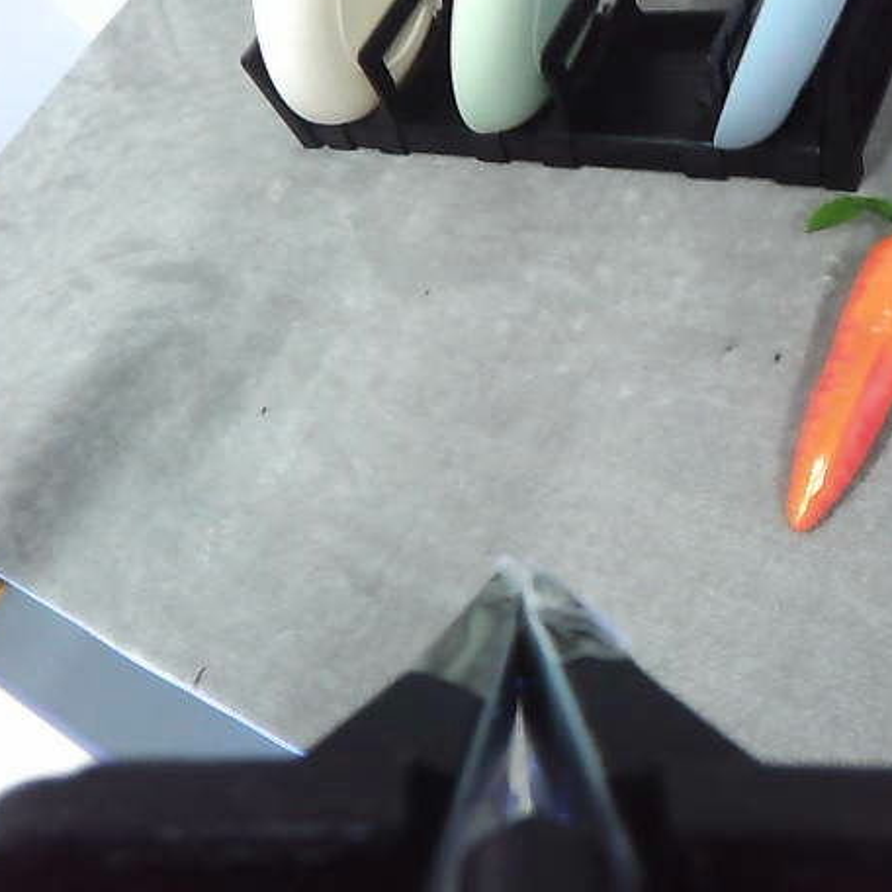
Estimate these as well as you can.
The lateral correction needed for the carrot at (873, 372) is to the right.
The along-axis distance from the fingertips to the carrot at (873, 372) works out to 23.8 centimetres.
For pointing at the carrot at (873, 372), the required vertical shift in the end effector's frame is down.
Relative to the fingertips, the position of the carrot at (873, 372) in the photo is higher.
